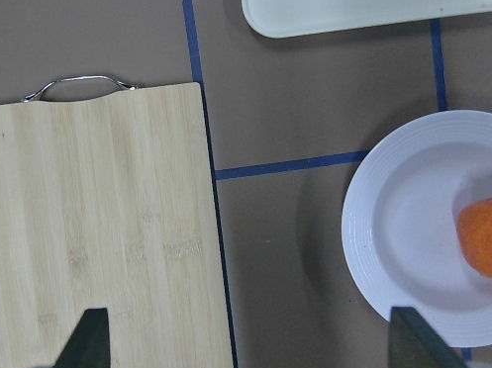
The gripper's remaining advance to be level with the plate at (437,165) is twenty-eight centimetres.
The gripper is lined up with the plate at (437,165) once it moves twenty-one centimetres to the right and two centimetres up.
